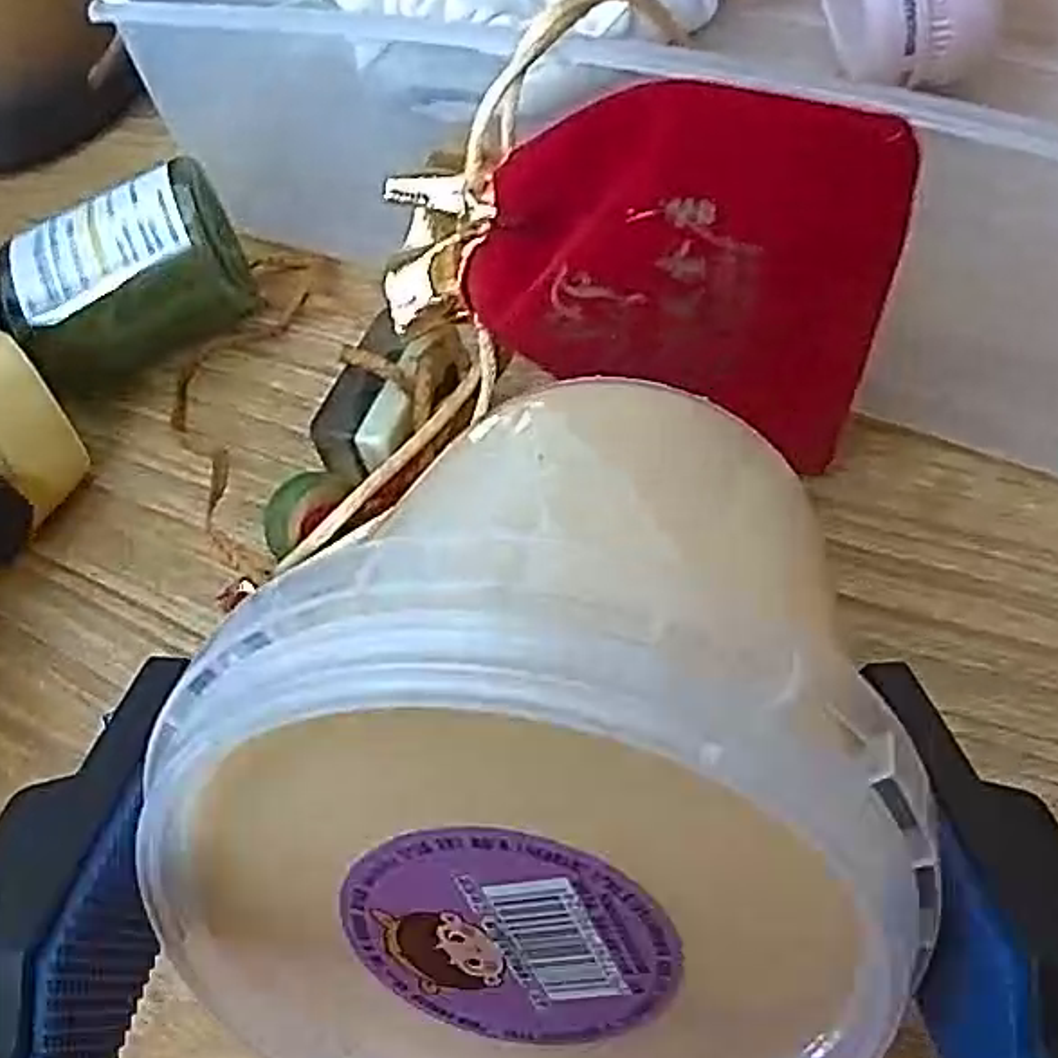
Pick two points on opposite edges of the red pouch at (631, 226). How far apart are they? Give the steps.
Physical size ~ 6.4 cm
Edge pixels: (494, 183), (884, 306)
Apparent size = sqrt((884 - 494)**2 + (306 - 183)**2) = 409 px
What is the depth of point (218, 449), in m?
0.24
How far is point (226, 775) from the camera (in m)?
0.08
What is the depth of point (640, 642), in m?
0.08
